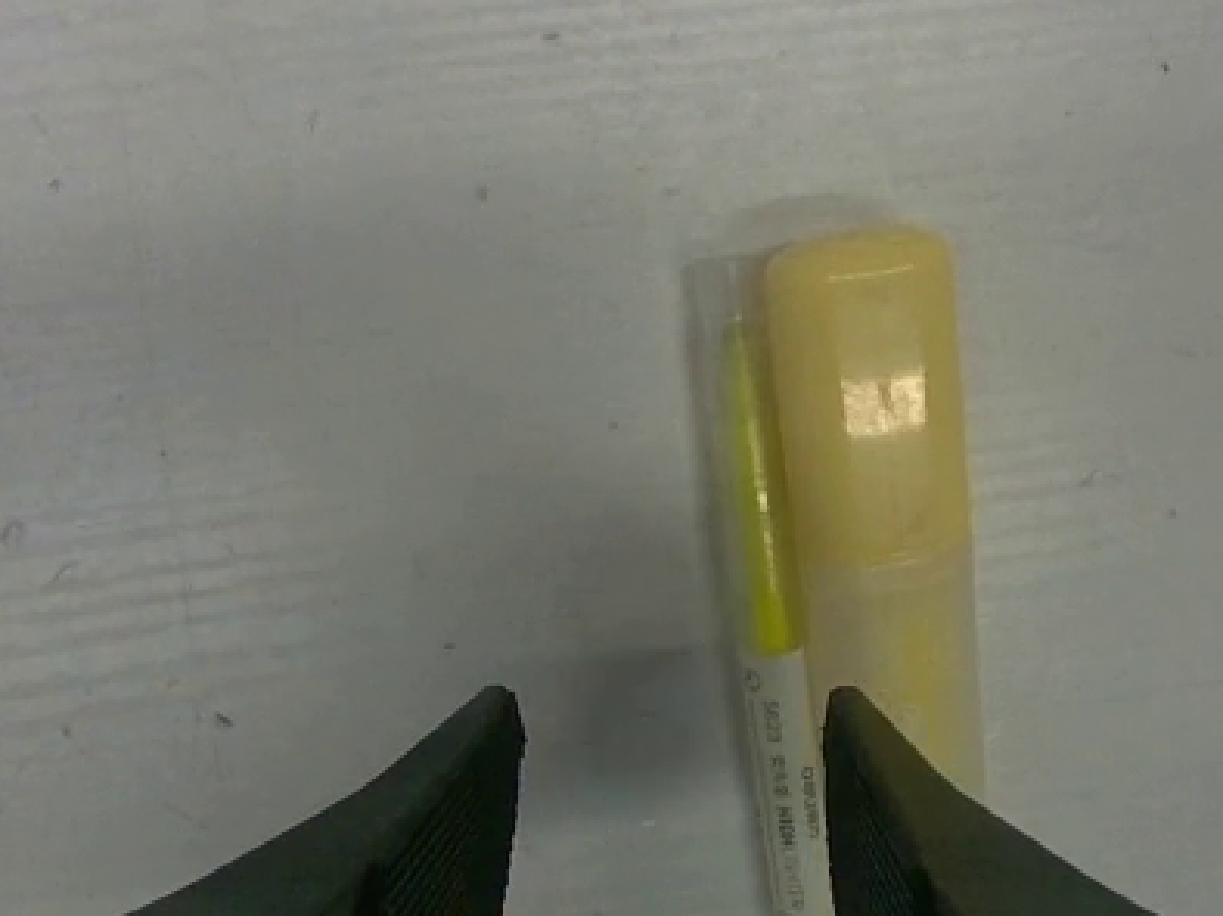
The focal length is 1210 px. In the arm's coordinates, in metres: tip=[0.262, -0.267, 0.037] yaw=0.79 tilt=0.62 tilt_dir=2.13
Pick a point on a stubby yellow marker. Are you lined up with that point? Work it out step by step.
Stubby yellow marker: pixel (867, 489)
Where the gripper would land if lowered straight down: (634, 705)
Error right in the picture ≈ 0.028 m
Error up in the picture ≈ 0.033 m
Picture right, in the arm's axes = (cos(yaw), sin(yaw)) = (cos(0.79), sin(0.79)) = (0.704, 0.710)
Picture up, in the arm's axes = (-sin(yaw), cos(yaw)) = (-0.710, 0.704)
Move = error right × picture right + error up × picture up = 0.028 × (0.704, 0.710) + 0.033 × (-0.710, 0.704) = (-0.004, 0.043) m
Goal = tip + move = (0.262, -0.267) + (-0.004, 0.043) = (0.258, -0.224) m
Length of the move = √((-0.004)² + 0.043²) = 0.043 m
Lined up (within 0.02 m)? 0.043 ≥ 0.02, so no
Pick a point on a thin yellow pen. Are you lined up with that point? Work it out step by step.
Thin yellow pen: pixel (768, 638)
Where the gripper would land if lowered straight down: (634, 705)
Error right in the picture ≈ 0.016 m
Error up in the picture ≈ 0.012 m
Picture right, in the arm's axes = (cos(yaw), sin(yaw)) = (cos(0.79), sin(0.79)) = (0.704, 0.710)
Picture up, in the arm's axes = (-sin(yaw), cos(yaw)) = (-0.710, 0.704)
Move = error right × picture right + error up × picture up = 0.016 × (0.704, 0.710) + 0.012 × (-0.710, 0.704) = (0.003, 0.020) m
Goal = tip + move = (0.262, -0.267) + (0.003, 0.020) = (0.265, -0.247) m
Length of the move = √(0.003² + 0.020²) = 0.02022 m
Lined up (within 0.02 m)? 0.02022 ≥ 0.02, so no
